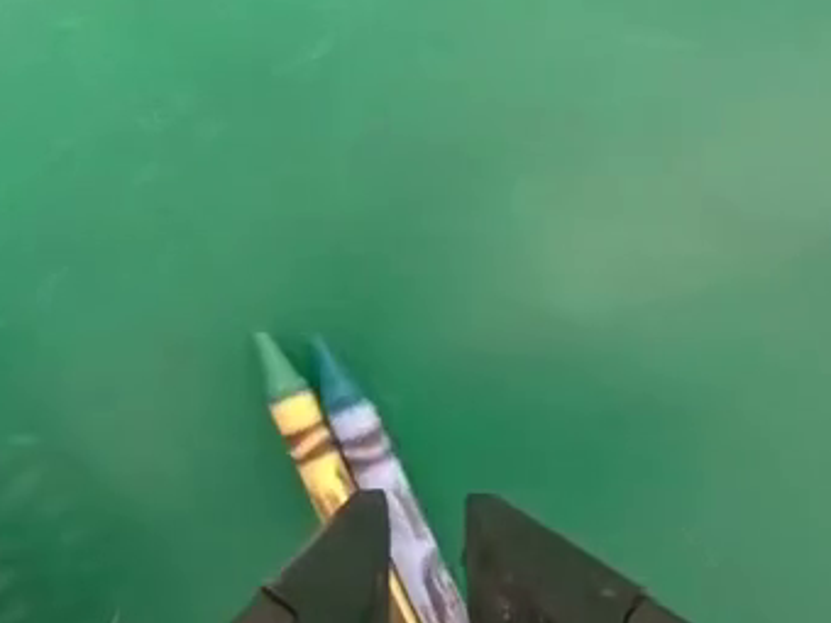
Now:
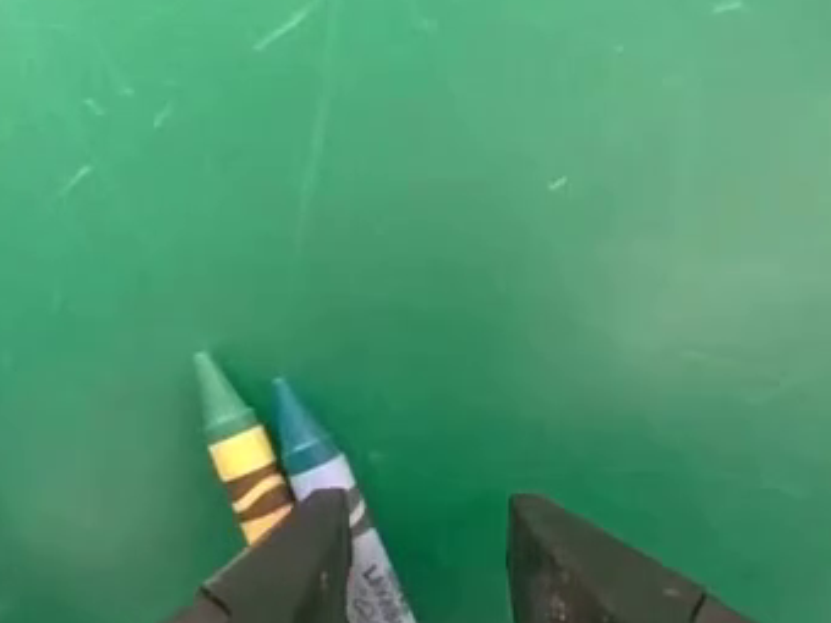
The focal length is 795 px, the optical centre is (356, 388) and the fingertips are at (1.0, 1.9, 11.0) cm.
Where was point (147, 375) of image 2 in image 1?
[206, 341]
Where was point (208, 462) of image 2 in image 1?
[268, 419]
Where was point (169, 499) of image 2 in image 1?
[227, 439]
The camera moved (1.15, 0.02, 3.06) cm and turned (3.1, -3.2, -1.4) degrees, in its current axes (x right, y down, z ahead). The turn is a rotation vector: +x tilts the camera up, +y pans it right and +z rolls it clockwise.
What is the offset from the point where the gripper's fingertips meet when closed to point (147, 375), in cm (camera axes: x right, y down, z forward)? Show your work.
Same point in image 1: (206, 341)
Lens distortion: small
Corrected for the turn = (206, 341) rotated by (-3.1, 3.2, 1.4) degrees = (252, 381)
Shift in x = 252 - 147 = 105 px
Pixels from centre = 252 - 356 = -104 px
Depth = (focal length * move right - pixels from centre * move ahead) / shift = (795 * 1.15 - (-104) * 3.06) / 105 = (914.25 - (-318.24)) / 105 = 1232.49 / 105 = 11.7 cm
Right of the camera = (x - centre x) * depth / focal length = (147 - 356) * 11.7 / 795 = -3.1 cm
Down from the camera = (y - centre y) * depth / focal length = (375 - 388) * 11.7 / 795 = -0.2 cm
From the fingertips = (right, down, depth) - fingertips = (-3.1, -0.2, 11.7) - (1.0, 1.9, 11.0) = (-4.1, -2.1, 0.7) cm
If I closed now, would that point be between the fingertips? maybe
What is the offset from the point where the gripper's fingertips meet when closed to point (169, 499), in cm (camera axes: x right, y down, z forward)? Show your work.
Same point in image 1: (227, 439)
Lens distortion: small
Corrected for the turn = (227, 439) rotated by (-3.1, 3.2, 1.4) degrees = (270, 479)
Shift in x = 270 - 169 = 101 px
Pixels from centre = 270 - 356 = -86 px
Depth = (focal length * move right - pixels from centre * move ahead) / shift = (795 * 1.15 - (-86) * 3.06) / 101 = (914.25 - (-263.16)) / 101 = 1177.41 / 101 = 11.7 cm
Right of the camera = (x - centre x) * depth / focal length = (169 - 356) * 11.7 / 795 = -2.8 cm
Down from the camera = (y - centre y) * depth / focal length = (499 - 388) * 11.7 / 795 = 1.6 cm
From the fingertips = (right, down, depth) - fingertips = (-2.8, 1.6, 11.7) - (1.0, 1.9, 11.0) = (-3.8, -0.3, 0.7) cm
If I closed now, would that point be between the fingertips? maybe
